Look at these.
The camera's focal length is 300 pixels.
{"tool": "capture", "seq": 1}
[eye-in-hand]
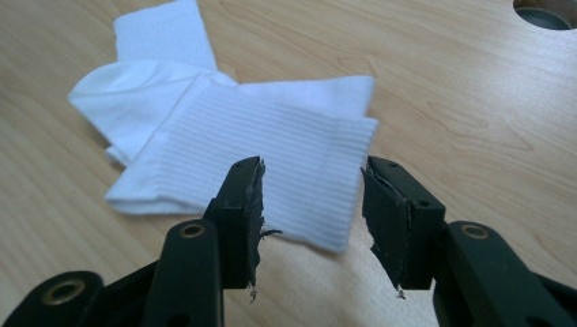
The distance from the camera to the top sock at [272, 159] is 16.3cm.
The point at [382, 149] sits 17.4cm from the camera.
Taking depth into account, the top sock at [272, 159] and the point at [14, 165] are 17.0cm apart.
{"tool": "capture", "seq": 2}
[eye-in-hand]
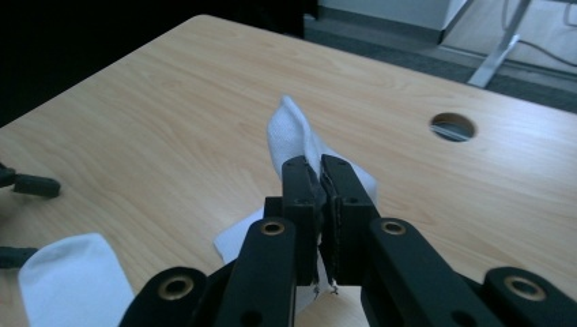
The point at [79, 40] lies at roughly 76.8cm from the camera.
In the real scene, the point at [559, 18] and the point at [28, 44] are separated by 212.1cm, point to point.
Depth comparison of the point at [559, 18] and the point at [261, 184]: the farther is the point at [559, 18].
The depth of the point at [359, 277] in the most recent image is 7.9cm.
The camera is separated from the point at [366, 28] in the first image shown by 22.6cm.
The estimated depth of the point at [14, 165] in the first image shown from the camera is 18.9cm.
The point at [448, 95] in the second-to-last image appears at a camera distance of 18.9cm.
